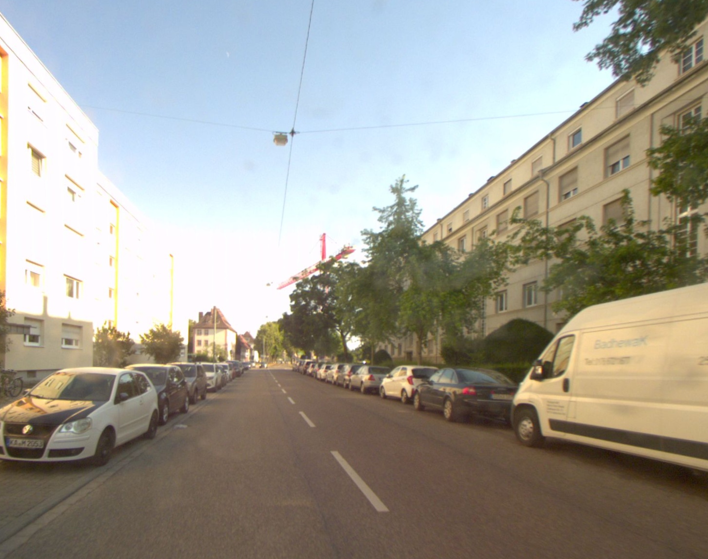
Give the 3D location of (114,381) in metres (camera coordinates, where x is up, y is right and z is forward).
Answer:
(-1.67, -4.13, 6.76)

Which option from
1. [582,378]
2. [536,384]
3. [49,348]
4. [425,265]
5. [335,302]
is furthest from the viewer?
[335,302]

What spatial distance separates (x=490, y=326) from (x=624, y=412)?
3257cm

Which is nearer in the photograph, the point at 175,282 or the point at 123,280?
the point at 123,280

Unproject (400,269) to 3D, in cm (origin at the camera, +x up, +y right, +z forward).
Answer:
(57, 270, 3182)

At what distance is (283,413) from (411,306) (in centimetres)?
1394

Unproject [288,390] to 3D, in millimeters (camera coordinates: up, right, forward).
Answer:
(-5901, -3656, 22977)

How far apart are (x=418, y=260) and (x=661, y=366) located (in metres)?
21.5

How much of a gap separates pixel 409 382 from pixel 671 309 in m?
11.2

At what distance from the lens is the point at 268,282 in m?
45.8

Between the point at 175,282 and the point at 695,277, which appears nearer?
the point at 695,277

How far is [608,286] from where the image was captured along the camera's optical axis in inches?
609

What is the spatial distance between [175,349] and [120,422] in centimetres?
3469

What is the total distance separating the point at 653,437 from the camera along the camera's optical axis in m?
5.98

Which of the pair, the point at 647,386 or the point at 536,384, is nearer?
the point at 647,386

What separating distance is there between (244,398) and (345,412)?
722 cm

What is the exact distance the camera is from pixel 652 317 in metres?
6.53

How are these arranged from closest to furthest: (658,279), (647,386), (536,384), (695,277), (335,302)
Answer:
1. (647,386)
2. (536,384)
3. (695,277)
4. (658,279)
5. (335,302)

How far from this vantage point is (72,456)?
194 inches

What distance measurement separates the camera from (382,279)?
29.2 metres

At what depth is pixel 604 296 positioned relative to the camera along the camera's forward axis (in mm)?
14094

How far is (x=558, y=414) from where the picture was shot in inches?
299

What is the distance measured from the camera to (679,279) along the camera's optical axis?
14.1m
